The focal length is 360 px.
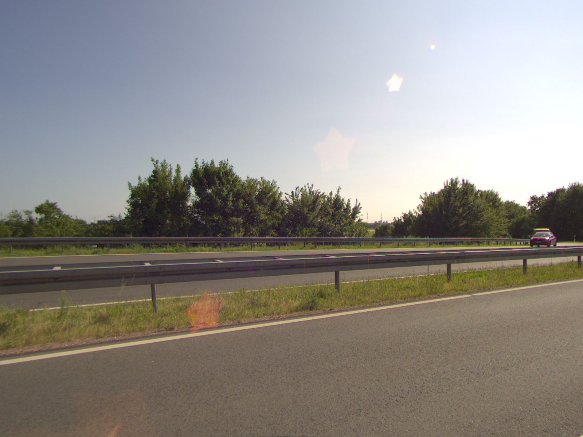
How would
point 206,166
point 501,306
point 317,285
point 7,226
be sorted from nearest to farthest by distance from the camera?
point 501,306, point 317,285, point 7,226, point 206,166

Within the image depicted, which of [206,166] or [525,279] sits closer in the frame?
[525,279]

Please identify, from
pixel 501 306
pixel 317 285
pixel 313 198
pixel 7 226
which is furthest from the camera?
pixel 313 198

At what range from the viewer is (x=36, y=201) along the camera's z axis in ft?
66.1

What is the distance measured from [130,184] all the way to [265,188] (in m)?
9.35

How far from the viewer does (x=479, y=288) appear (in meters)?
8.23

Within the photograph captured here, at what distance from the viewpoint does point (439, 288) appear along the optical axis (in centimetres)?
845

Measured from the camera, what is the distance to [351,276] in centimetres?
1160

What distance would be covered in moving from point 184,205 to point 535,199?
7758cm

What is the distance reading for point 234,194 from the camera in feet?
85.1

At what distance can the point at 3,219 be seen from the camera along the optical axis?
1934cm

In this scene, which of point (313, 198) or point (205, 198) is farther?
point (313, 198)

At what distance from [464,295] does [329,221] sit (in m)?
22.6

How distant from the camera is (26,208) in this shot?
20.4 m

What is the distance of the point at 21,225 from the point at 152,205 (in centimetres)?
685

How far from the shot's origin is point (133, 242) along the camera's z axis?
20633 mm

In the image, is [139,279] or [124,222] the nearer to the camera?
[139,279]

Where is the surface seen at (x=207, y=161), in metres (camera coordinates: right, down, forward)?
(-5.93, -3.81, 25.11)

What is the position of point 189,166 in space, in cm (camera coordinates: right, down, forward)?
(-705, -343, 2465)

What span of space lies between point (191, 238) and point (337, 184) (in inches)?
642

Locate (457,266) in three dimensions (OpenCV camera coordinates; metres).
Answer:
(5.83, 1.63, 12.66)

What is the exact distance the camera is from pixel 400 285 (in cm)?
862

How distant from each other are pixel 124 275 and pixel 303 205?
23.1m
